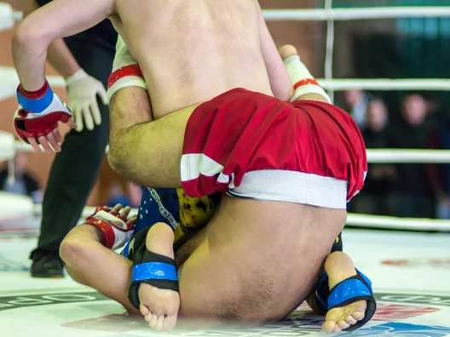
Input: Tell me the distance between the camera and the black shoe seen at <47, 265>.
Output: Estimated at 4.26 m.
Input: Range to the spot at <127, 13>?
Output: The depth is 3.58 m.
Input: Depth estimate for the spot at <336, 157>, please.
Output: 3.29 m or so.
Input: What depth would a depth sensor at the camera report for the spot at <42, 144>?
Output: It's 3.78 m away.
Input: Calculate the distance from the spot at <274, 76> to the black shoe seen at <47, 265>.
Output: Around 1.13 m.
